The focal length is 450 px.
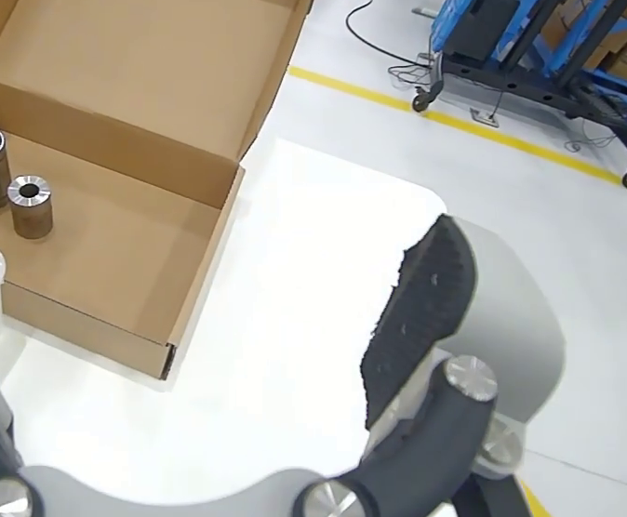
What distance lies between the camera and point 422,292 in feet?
0.344

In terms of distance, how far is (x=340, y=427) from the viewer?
0.386 m

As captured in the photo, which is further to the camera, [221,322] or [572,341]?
[572,341]

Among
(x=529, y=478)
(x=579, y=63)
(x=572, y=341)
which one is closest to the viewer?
(x=529, y=478)

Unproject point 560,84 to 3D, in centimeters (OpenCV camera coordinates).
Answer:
(110.7, -79.3, 222.5)

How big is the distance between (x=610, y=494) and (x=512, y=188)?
106.6 centimetres

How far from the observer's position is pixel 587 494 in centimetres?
117.0

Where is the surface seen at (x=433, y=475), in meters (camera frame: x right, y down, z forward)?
(0.017, 0.032, 0.076)

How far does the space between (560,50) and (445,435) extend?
253.7 cm

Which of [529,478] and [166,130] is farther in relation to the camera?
[529,478]

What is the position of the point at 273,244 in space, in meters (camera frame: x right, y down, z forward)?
(-0.044, -0.015, 0.474)

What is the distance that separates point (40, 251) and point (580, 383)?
4.639 feet

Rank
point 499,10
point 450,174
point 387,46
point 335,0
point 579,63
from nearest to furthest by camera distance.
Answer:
point 450,174, point 499,10, point 579,63, point 387,46, point 335,0

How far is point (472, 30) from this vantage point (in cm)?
203.4

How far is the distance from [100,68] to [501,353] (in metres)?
0.461

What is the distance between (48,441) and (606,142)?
8.962ft

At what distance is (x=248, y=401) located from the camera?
37.0 centimetres

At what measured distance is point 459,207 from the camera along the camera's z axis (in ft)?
5.611

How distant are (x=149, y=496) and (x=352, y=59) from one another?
2.227 m

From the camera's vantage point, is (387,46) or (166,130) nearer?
(166,130)

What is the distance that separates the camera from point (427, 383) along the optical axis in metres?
0.088

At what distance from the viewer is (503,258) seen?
10.1 cm

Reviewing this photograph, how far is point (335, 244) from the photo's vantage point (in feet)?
1.649
